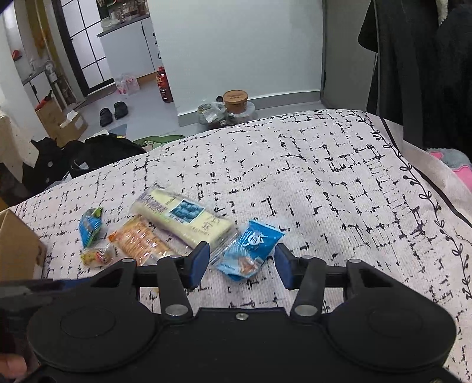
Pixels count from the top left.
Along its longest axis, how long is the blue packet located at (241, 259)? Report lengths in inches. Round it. Approx. 2 inches.
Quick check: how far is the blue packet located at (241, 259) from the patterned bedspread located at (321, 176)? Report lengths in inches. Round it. Approx. 5 inches.
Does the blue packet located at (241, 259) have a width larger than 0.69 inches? Yes.
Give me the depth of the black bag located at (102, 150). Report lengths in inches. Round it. Approx. 35 inches.
